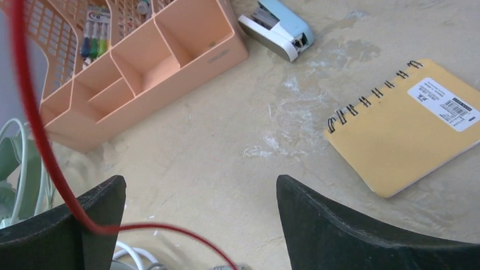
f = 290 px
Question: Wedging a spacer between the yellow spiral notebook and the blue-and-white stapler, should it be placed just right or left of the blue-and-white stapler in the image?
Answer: Right.

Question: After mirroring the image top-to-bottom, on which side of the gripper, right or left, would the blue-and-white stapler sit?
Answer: Right.

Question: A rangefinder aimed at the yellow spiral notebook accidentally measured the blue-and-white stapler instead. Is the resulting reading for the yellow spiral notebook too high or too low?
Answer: Too high.

